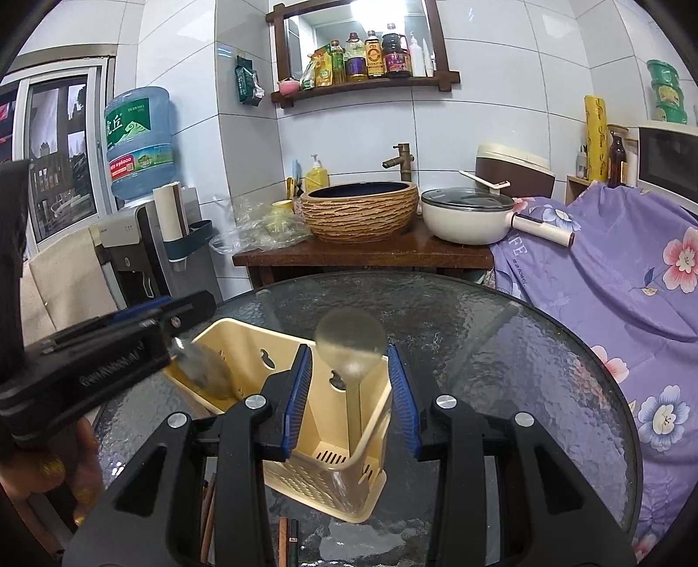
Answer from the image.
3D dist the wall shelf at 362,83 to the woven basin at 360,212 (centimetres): 57.1
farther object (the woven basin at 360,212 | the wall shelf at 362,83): wall shelf
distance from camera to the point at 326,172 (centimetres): 107.1
